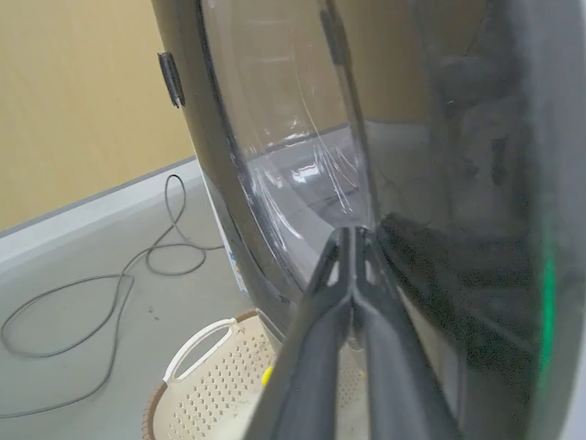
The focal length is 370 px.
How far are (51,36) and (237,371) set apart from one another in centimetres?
84.4

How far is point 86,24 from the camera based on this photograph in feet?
2.987

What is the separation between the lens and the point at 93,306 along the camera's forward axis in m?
0.814

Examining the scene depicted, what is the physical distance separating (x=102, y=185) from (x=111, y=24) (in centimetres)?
42.0

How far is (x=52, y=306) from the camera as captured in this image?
0.832m

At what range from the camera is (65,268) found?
92.9 cm

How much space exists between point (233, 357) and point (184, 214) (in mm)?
578

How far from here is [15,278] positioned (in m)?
0.921

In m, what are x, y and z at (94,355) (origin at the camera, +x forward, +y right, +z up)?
(0.713, -0.358, -0.248)

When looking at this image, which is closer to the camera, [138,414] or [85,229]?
[138,414]

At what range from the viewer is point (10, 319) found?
81.5 cm

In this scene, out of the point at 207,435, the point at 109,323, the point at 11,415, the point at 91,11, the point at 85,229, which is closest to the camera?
the point at 207,435

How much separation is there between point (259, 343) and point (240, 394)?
99mm

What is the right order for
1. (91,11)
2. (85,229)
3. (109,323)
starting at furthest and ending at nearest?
(85,229)
(91,11)
(109,323)

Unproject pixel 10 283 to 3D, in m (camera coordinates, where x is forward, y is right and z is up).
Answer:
(0.911, -0.643, -0.145)

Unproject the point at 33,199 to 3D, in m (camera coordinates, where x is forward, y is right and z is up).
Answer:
(0.988, -0.639, 0.050)

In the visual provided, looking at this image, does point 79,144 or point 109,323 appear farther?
point 79,144

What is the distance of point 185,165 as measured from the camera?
4.098ft

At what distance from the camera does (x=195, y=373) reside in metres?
0.535

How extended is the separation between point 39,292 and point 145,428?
550 mm

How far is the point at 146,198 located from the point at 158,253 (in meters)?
0.288

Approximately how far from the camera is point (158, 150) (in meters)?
1.167

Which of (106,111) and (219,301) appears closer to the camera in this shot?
(219,301)
